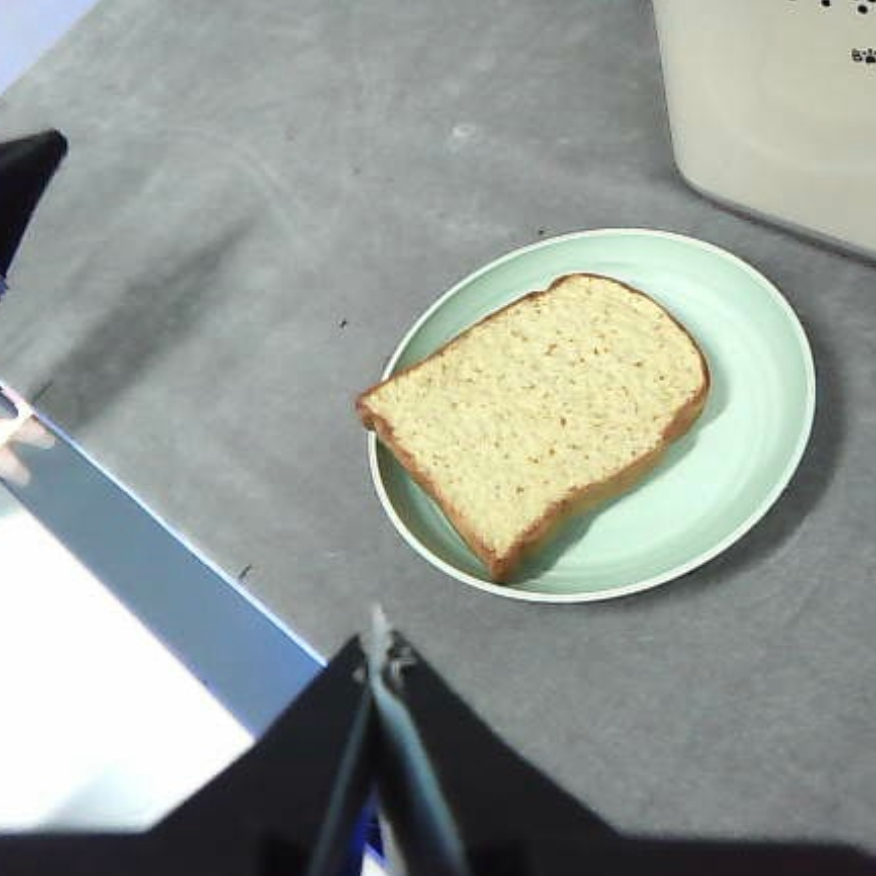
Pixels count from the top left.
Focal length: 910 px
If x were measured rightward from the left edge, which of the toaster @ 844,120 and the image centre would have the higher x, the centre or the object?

the object

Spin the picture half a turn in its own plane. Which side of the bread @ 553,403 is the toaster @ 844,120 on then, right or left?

left

